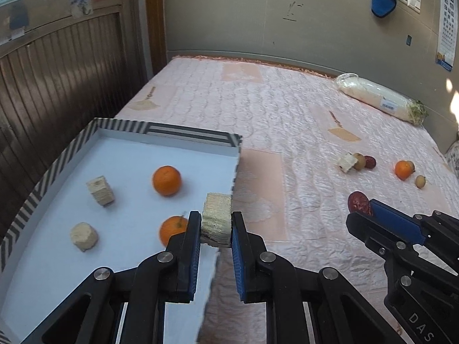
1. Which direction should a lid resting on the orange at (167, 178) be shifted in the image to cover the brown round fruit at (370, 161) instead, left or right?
Right
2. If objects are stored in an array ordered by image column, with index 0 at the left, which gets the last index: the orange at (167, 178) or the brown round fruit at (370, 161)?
The brown round fruit
